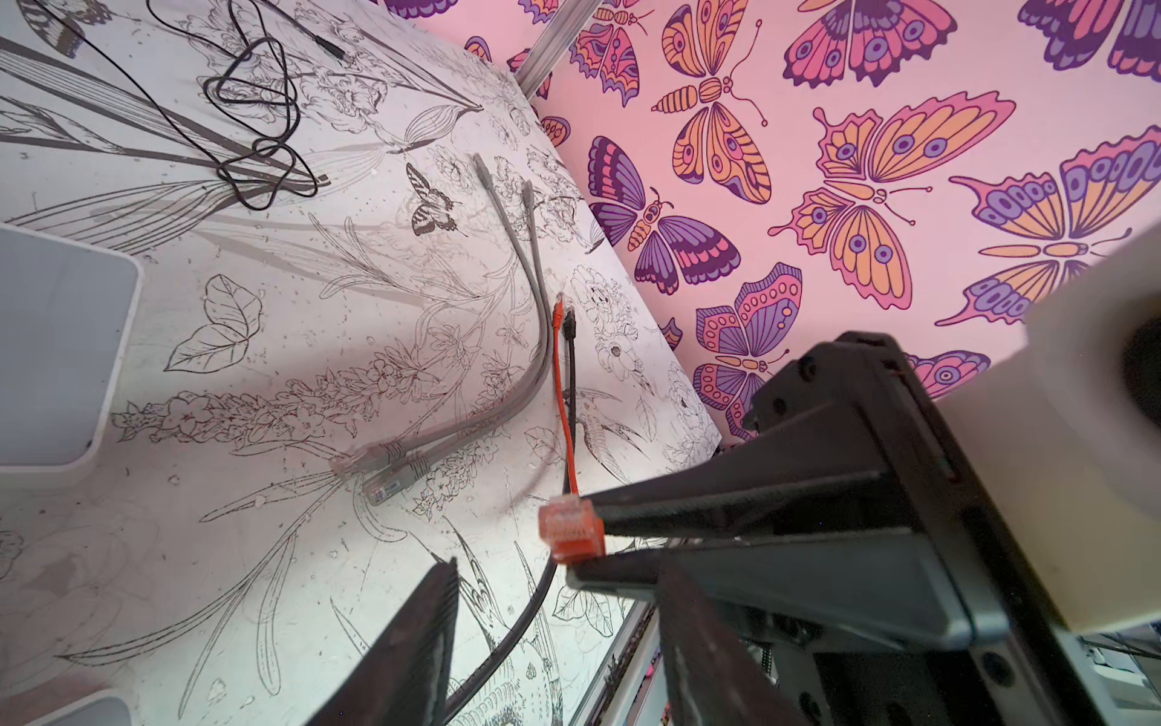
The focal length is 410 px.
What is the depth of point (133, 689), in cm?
16.2
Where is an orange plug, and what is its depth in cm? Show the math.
Location: (570, 523)
Edges: (540, 535), (602, 520)
Size in pixels = sqrt((602 - 540)^2 + (535 - 520)^2) = 64 px
Actual size ≈ 1.5 cm
Depth = focal length * actual size / size in pixels = 410 * 1.5 / 64 = 9.6 cm
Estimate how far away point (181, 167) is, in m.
0.262
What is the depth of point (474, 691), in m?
0.242
